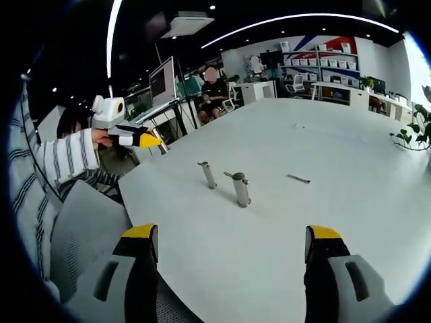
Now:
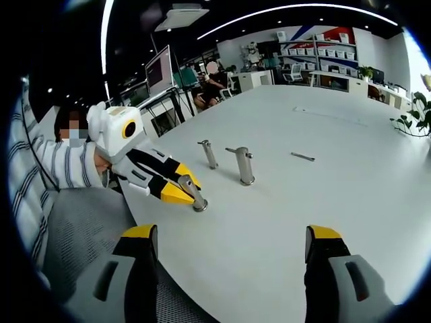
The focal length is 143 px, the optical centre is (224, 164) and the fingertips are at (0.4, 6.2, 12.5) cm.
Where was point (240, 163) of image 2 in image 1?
[237, 187]
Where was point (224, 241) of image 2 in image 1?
[220, 259]
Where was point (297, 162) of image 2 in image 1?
[293, 185]
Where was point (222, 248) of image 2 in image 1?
[218, 264]
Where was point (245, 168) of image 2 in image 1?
[242, 192]
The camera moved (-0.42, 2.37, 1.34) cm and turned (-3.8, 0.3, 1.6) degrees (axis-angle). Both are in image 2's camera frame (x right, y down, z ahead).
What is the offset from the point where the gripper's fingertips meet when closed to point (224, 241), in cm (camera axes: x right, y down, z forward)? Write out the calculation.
In image 1: (220, 259)
Lens distortion: too large to triangulate
Estimated depth ~ 16.8 cm
Right of the camera ~ 0.0 cm
Down from the camera ~ 10.2 cm
Offset = (right, down, depth) - fingertips = (0.0, 10.2, 16.8) - (0.4, 6.2, 12.5) = (-0.4, 4.0, 4.3) cm
Between the fingers? no
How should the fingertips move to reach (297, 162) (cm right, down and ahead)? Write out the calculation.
In image 1: (293, 185)
Lens distortion: too large to triangulate
Estimated depth ~ 24.7 cm
Right of the camera ~ 13.9 cm
Down from the camera ~ -0.3 cm
Offset = (right, down, depth) - fingertips = (13.9, -0.3, 24.7) - (0.4, 6.2, 12.5) = (13.5, -6.5, 12.2) cm
Between the fingers? no
